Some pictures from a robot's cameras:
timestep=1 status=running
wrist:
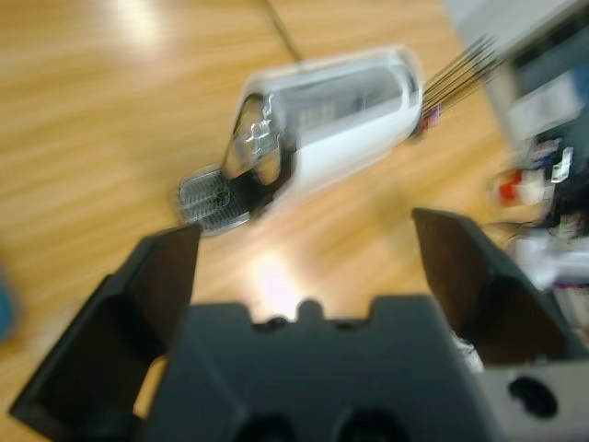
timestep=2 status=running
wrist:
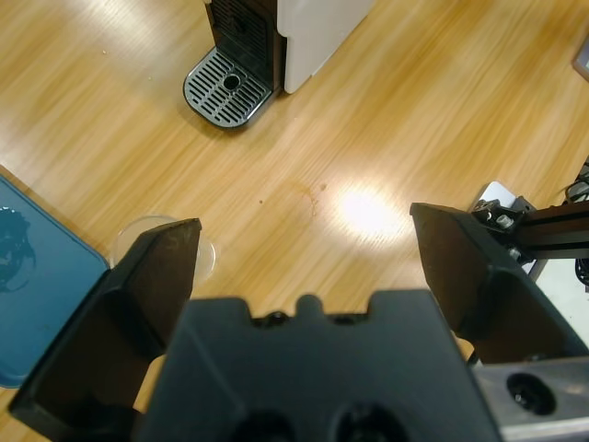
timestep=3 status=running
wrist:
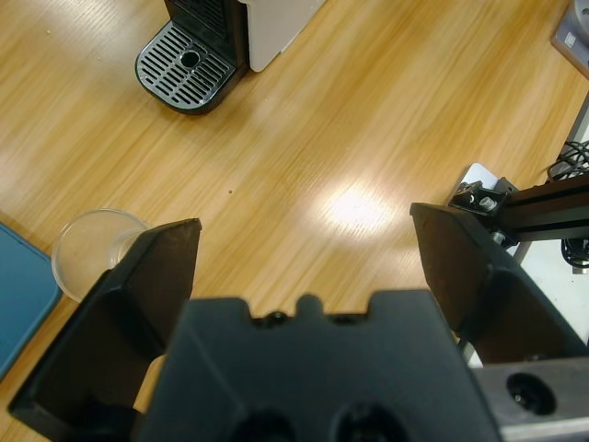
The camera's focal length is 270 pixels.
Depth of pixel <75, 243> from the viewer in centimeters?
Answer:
Looks like 20cm.
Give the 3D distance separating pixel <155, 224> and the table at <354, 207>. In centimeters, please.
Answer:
It's about 22cm.
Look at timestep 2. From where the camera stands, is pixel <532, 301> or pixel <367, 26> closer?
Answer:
Pixel <532, 301> is in front.
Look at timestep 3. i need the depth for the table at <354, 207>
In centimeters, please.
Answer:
It's about 32cm away.
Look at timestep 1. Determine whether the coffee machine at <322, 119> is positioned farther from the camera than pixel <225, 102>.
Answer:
No.
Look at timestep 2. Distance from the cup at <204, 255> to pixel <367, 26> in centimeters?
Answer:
My estimate is 37cm.
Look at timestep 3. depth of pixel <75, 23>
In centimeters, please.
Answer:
The depth is 28cm.
